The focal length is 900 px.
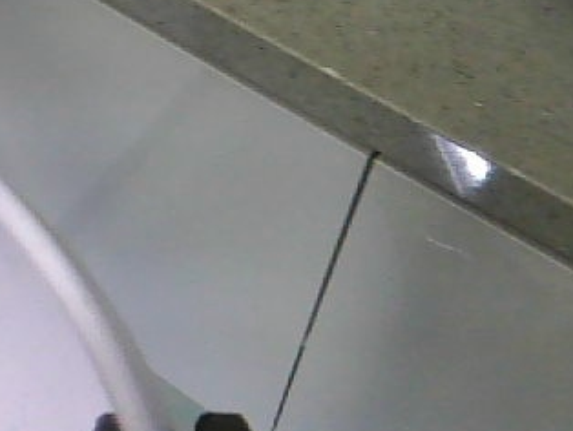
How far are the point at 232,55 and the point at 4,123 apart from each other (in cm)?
36.3

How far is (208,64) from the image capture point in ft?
1.794

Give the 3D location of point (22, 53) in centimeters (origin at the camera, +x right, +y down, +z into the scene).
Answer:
(-20.2, -12.5, 68.2)

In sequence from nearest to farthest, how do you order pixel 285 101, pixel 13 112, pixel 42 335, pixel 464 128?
pixel 42 335 < pixel 464 128 < pixel 285 101 < pixel 13 112

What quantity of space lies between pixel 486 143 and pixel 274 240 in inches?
9.00

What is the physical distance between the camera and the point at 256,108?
0.552 metres

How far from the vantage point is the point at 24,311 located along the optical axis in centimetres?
13.8

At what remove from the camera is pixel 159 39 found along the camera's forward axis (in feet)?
1.831

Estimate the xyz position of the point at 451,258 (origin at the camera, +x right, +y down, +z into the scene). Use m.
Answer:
(0.096, 0.026, 0.548)

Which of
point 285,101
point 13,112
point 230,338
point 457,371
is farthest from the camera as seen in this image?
point 230,338

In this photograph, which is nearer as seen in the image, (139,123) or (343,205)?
(343,205)

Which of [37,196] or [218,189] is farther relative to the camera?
[37,196]

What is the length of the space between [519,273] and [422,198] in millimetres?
67

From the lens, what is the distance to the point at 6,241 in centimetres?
13.3

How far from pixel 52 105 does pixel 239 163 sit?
197 millimetres

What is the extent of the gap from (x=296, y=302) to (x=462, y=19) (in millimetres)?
284

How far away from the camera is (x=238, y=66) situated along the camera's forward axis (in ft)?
1.728

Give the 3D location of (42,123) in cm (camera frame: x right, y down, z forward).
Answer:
(-20.6, -7.9, 75.2)

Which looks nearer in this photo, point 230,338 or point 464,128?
point 464,128

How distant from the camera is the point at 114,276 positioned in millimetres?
924

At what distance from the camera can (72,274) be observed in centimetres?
10.0

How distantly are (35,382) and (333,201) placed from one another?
1.455ft

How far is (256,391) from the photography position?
0.910 metres
